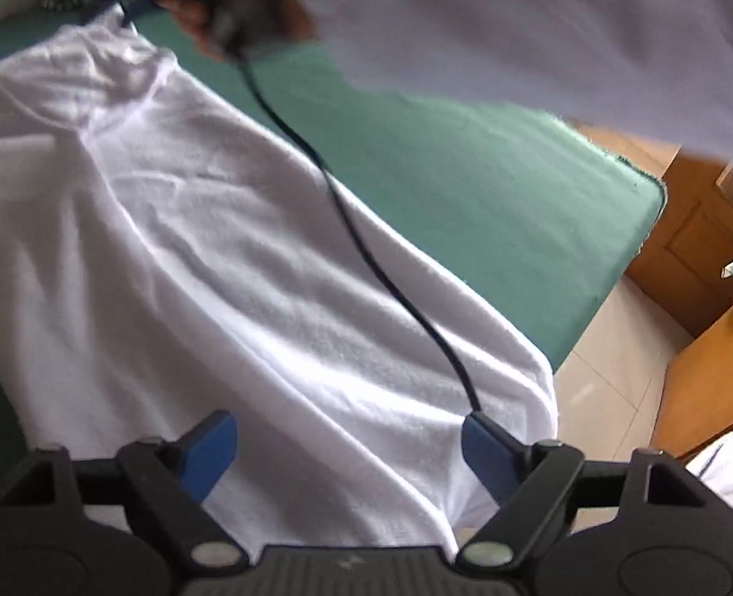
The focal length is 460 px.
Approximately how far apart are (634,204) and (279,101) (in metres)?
0.301

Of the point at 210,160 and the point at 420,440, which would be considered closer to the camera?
the point at 420,440

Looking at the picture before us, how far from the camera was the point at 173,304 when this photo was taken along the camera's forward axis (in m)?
0.186

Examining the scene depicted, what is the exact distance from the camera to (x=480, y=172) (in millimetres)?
306

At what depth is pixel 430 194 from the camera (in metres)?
0.278

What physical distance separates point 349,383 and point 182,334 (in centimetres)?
7.3

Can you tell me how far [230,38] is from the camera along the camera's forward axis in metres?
0.209

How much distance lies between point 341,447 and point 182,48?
15.44 inches

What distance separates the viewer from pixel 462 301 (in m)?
0.220

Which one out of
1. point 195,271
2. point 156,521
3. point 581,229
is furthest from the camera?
point 581,229

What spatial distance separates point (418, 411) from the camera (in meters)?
0.184

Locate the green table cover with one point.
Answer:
[465,174]

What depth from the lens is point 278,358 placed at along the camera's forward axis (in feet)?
0.611

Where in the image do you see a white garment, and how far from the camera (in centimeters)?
(191, 266), 20.6 centimeters

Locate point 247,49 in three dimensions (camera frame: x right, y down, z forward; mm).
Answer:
(-62, -132, 212)

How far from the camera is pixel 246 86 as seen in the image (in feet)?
1.074

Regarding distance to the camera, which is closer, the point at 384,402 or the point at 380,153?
the point at 384,402

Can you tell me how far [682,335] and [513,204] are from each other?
1534mm

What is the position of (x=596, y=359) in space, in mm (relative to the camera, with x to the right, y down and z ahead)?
(682, 179, 1233)

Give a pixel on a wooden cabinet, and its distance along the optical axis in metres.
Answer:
(714, 298), 1.257 metres
